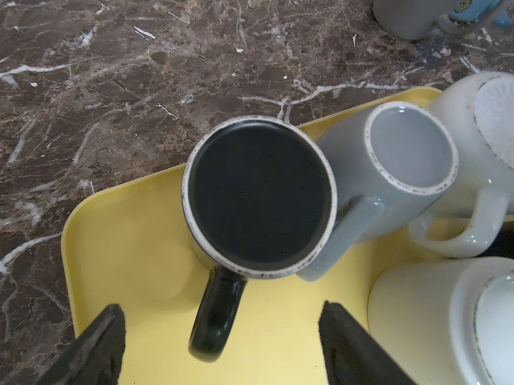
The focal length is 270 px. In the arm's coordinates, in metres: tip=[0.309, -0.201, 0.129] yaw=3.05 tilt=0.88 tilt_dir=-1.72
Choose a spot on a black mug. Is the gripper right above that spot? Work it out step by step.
Black mug: pixel (258, 198)
Spot straight below the gripper: (215, 315)
Error right in the image ~ 0.021 m
Error up in the image ~ 0.050 m
Image right, in the arm's axes = (cos(yaw), sin(yaw)) = (cos(3.05), sin(3.05)) = (-0.996, 0.091)
Image up, in the arm's axes = (-sin(yaw), cos(yaw)) = (-0.091, -0.996)
Move = error right * image right + error up * image up = 0.021 * (-0.996, 0.091) + 0.050 * (-0.091, -0.996) = (-0.025, -0.048) m
New position = tip + move = (0.309, -0.201) + (-0.025, -0.048) = (0.284, -0.249) m
Length of the move = sqrt((-0.025)**2 + (-0.048)**2) = 0.054 m
Lined up (within 0.02 m)? 0.054 >= 0.02, so no
